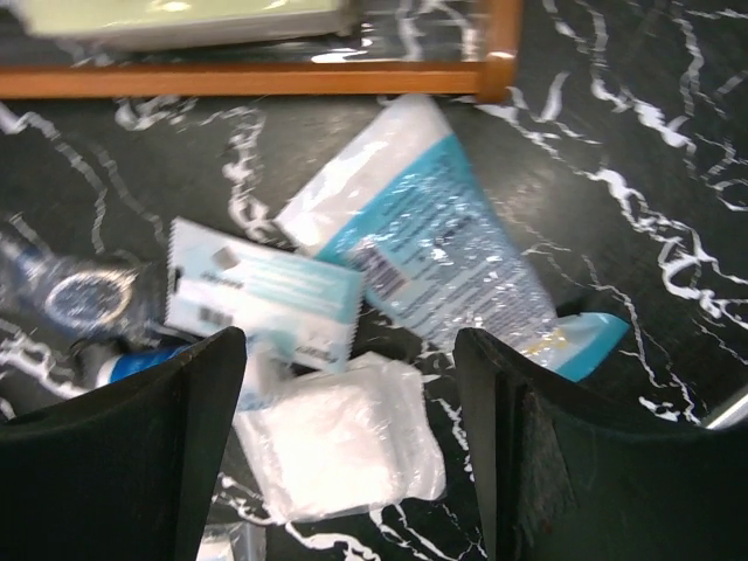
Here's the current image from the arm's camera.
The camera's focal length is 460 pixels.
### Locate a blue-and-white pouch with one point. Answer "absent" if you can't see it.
(x=433, y=246)

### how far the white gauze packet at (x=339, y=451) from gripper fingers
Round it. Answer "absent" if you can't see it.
Around 13 cm to the white gauze packet at (x=339, y=451).

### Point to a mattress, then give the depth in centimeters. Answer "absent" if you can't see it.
absent

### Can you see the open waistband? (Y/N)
N

